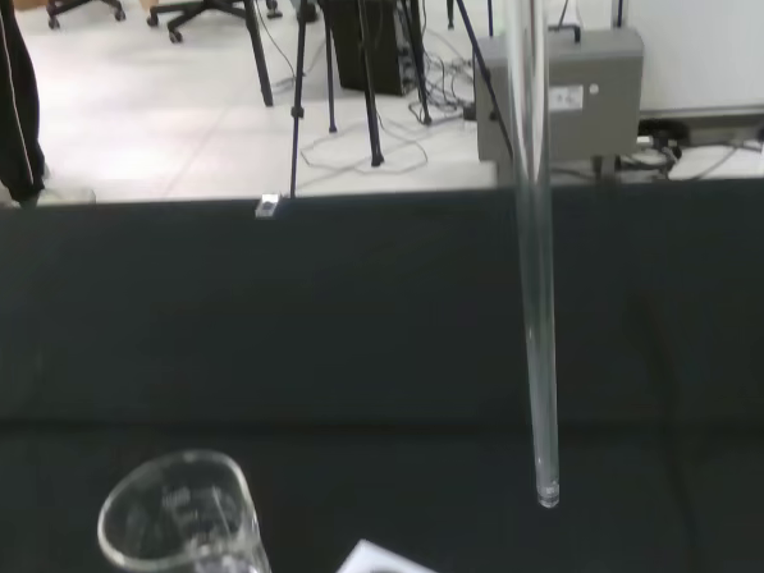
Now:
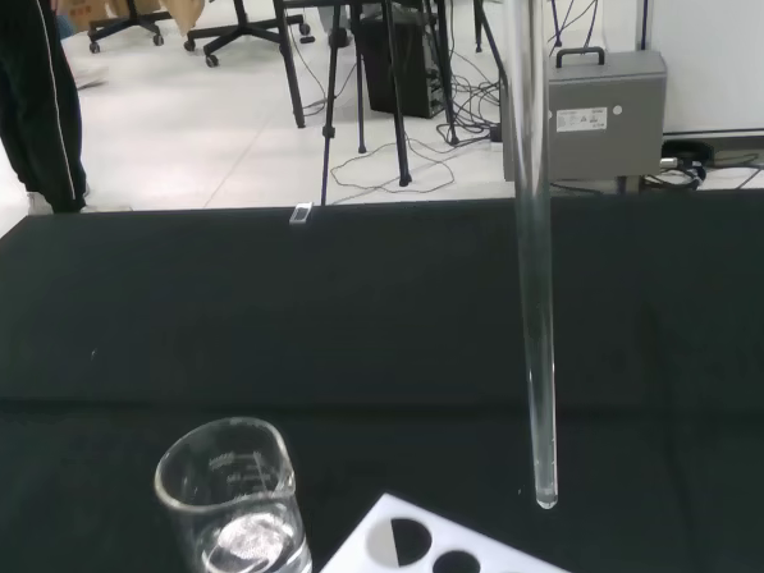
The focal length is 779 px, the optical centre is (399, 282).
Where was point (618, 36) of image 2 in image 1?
[594, 13]
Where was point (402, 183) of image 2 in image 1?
[374, 163]
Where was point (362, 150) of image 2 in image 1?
[333, 129]
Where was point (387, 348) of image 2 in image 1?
[362, 355]
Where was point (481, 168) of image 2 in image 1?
[455, 148]
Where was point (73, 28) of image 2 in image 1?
[31, 3]
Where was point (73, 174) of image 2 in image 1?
[31, 158]
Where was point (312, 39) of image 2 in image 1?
[280, 14]
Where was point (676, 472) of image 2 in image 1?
[681, 496]
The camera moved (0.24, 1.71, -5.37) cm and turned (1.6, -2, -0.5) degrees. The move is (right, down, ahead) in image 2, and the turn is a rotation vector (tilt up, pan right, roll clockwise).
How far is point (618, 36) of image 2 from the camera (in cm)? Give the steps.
Same point in image 1: (594, 13)
Lens distortion: small
Corrected for the turn = (594, 13) rotated by (-1.6, 2, 0.5) degrees = (623, 37)
Disparity in x = 623 - 618 = 5 px, too small to triangulate
Estimated depth ≈ 251.5 cm
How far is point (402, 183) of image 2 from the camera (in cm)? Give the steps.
Same point in image 1: (374, 163)
Lens distortion: small
Corrected for the turn = (374, 163) rotated by (-1.6, 2, 0.5) degrees = (402, 185)
Disparity in y = 185 - 183 = 2 px, too small to triangulate
Estimated depth ≈ 263.7 cm
